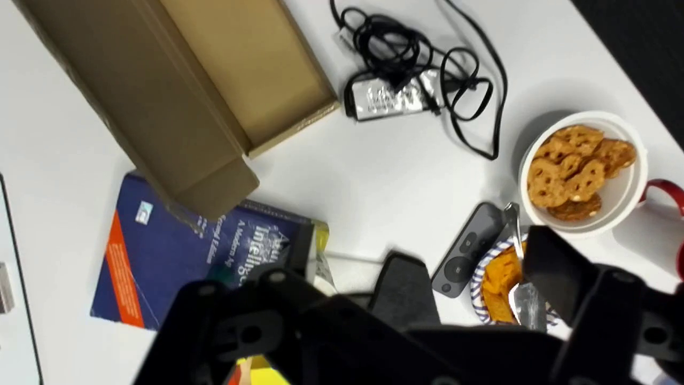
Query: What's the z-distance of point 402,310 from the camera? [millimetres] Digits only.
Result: 520
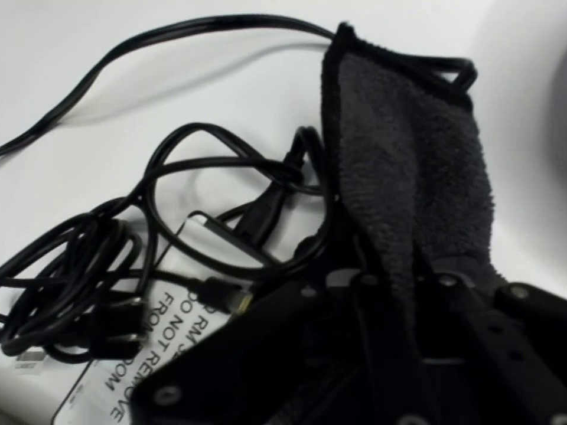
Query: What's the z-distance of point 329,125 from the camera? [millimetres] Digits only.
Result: 138
